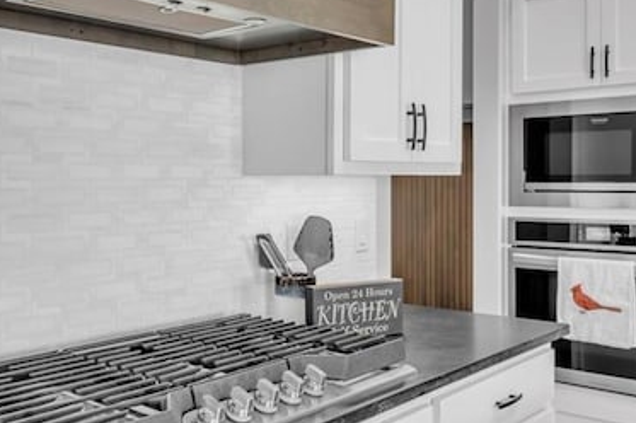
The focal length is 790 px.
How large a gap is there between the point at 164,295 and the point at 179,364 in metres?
0.52

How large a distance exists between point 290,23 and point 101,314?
0.83m

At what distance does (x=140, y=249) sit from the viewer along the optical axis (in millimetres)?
2007

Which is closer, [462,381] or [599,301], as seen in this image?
[462,381]

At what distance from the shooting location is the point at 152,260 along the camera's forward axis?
6.70ft

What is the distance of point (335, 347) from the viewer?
177cm

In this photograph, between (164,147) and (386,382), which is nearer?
(386,382)

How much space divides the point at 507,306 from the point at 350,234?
123 centimetres

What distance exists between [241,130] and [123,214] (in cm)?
52

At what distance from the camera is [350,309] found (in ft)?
7.09

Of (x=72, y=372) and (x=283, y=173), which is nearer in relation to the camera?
(x=72, y=372)

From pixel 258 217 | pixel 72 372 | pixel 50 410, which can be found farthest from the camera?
pixel 258 217

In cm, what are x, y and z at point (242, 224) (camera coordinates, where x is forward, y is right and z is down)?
(234, -22, 4)

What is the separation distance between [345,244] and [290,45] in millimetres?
833

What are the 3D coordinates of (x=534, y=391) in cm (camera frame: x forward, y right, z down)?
(231, 62, 52)

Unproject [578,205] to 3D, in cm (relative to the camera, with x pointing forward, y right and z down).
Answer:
(351, 110, -2)

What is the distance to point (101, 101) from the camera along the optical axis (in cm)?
190

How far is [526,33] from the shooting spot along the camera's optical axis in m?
3.64

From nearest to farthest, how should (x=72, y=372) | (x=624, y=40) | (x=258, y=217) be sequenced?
(x=72, y=372) → (x=258, y=217) → (x=624, y=40)

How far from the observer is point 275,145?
2.25 meters

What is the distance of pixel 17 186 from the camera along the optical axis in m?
1.70

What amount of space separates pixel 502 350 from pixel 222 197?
2.86 ft

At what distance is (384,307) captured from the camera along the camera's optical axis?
2258 millimetres
